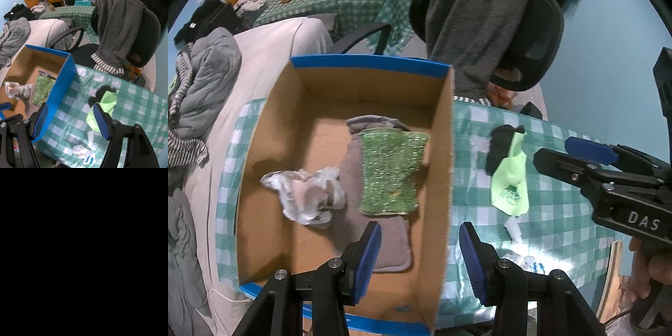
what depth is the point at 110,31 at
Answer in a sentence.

The point at 110,31 has a depth from the camera of 43.1 centimeters.

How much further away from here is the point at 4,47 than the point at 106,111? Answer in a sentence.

With the point at 106,111 set to zero depth, the point at 4,47 sits at 36.6 centimeters.

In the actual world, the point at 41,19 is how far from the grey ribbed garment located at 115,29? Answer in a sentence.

The distance from the point at 41,19 to the grey ribbed garment located at 115,29 is 165.8 centimeters.

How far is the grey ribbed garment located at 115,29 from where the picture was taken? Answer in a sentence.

The grey ribbed garment located at 115,29 appears at a camera distance of 40.0 centimeters.

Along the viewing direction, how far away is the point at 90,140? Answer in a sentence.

Seen from the camera, the point at 90,140 lies at a depth of 23.2 centimeters.

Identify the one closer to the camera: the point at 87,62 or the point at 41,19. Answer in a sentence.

The point at 87,62 and the point at 41,19 differ in depth, and the closer of them is the point at 87,62.

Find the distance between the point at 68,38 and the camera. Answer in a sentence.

The range from the camera to the point at 68,38 is 114.3 centimeters.

